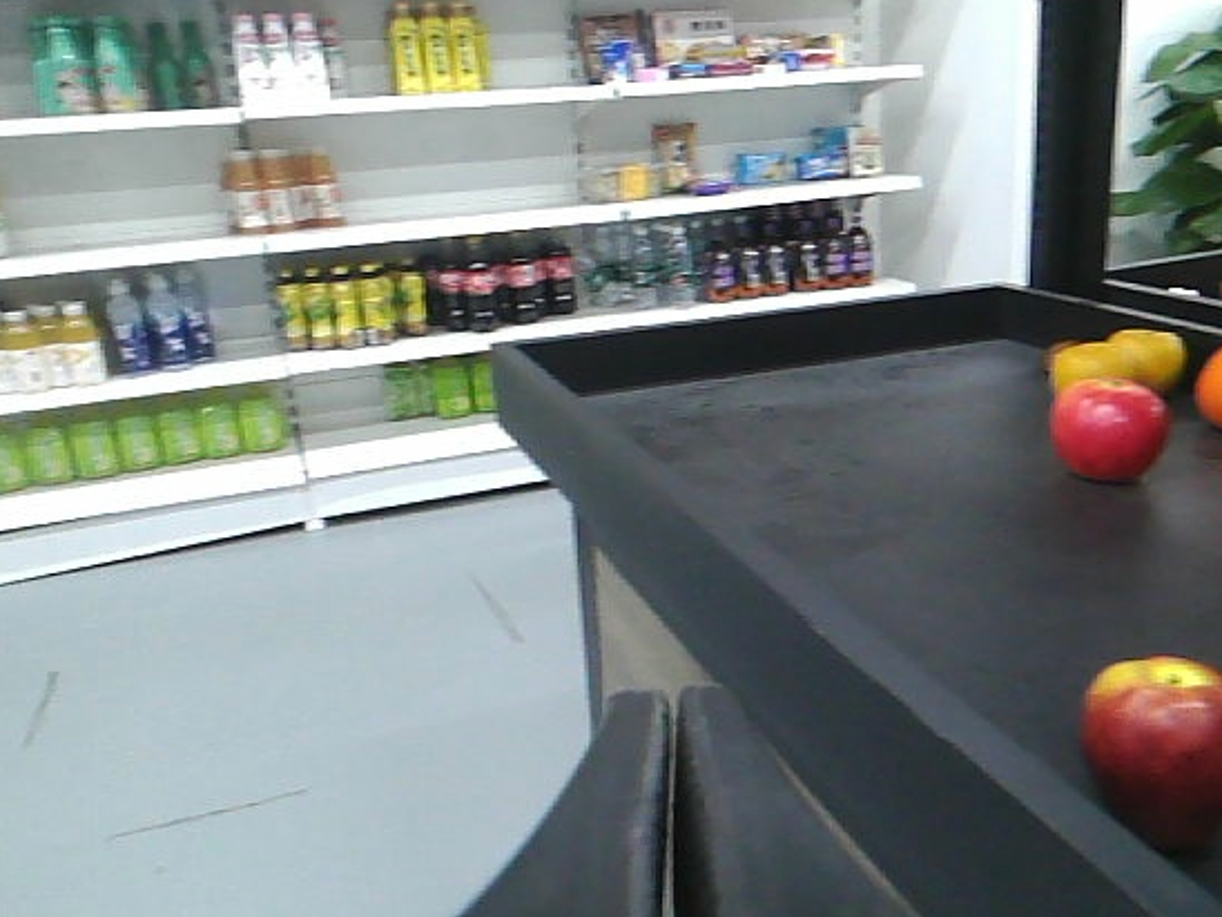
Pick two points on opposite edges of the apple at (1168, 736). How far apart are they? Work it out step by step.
Actual size ~ 8.8 cm
Opposite edges: (1158, 655), (1182, 848)
Apparent size = sqrt((1182 - 1158)**2 + (848 - 655)**2) = 194 px
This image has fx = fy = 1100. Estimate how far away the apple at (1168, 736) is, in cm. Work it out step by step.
Depth = focal length * actual size / apparent size = 1100 * 8.8 / 194 = 49.9 cm
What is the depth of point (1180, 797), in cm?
49.8
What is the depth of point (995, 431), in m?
1.120
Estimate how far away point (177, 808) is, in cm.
172.7
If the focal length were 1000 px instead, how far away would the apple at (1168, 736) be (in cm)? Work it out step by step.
Depth = focal length * actual size / apparent size = 1000 * 8.8 / 194 = 45.4 cm
